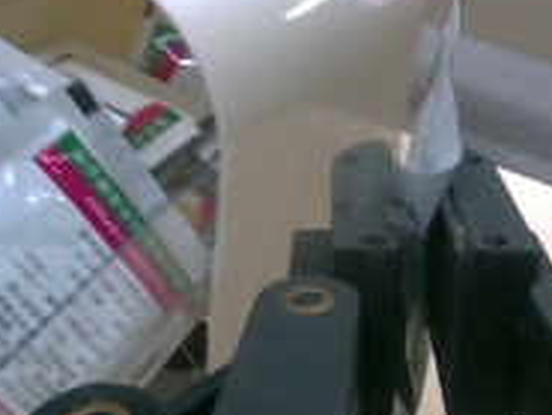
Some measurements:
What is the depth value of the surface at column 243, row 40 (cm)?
Estimated at 17.9 centimetres.
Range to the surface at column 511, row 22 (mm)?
The depth is 1470 millimetres.
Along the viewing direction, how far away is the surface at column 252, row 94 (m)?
0.182 metres, roughly.
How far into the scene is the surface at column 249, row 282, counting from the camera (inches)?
8.9 inches.
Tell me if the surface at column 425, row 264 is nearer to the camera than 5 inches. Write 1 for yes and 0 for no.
1
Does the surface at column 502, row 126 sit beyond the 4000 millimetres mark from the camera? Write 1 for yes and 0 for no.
0
